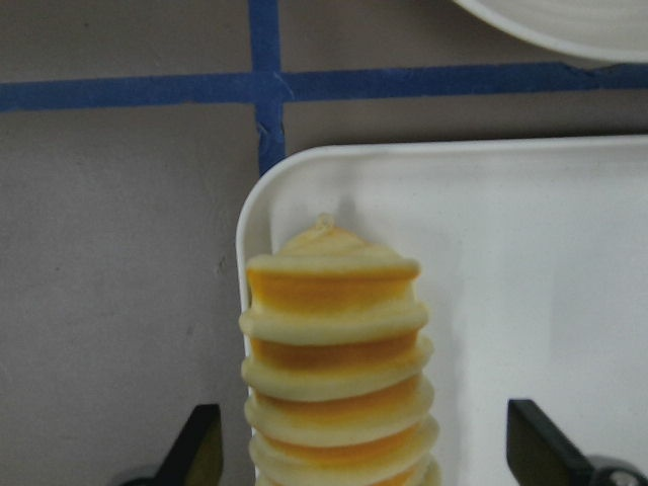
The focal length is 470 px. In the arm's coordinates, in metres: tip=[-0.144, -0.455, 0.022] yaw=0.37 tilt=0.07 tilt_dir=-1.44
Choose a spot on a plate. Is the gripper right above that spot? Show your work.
Plate: pixel (524, 232)
Where the gripper would land: (360, 412)
Error right in the picture: about 0.063 m
Error up in the picture: about 0.056 m
Picture right, in the arm's axes = (cos(yaw), sin(yaw)) = (cos(0.37), sin(0.37)) = (0.932, 0.362)
Picture up, in the arm's axes = (-sin(yaw), cos(yaw)) = (-0.362, 0.932)
Move = error right * picture right + error up * picture up = 0.063 * (0.932, 0.362) + 0.056 * (-0.362, 0.932) = (0.038, 0.075) m
Target = tip + move = (-0.144, -0.455) + (0.038, 0.075) = (-0.106, -0.380) m
Length of the move = sqrt(0.038^2 + 0.075^2) = 0.084 m
Lined up (within 0.02 m)? 0.084 >= 0.02, so no
